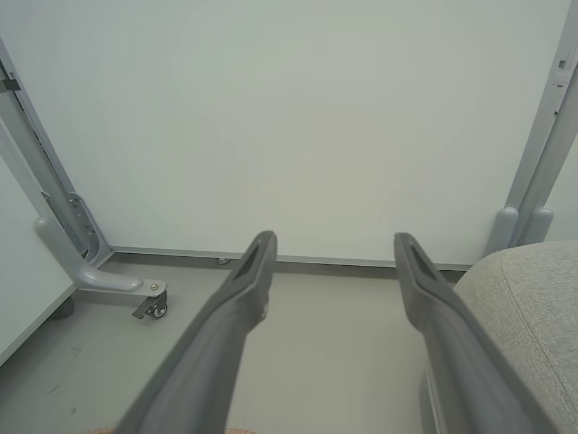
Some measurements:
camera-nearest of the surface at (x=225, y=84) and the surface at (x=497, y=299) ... the surface at (x=497, y=299)
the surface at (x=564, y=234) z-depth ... 54.0 cm
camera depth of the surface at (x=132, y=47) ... 52.2 cm
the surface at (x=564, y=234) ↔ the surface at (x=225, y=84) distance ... 73.1 cm
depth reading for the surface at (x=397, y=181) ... 55.8 cm
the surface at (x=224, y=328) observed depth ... 7.7 cm
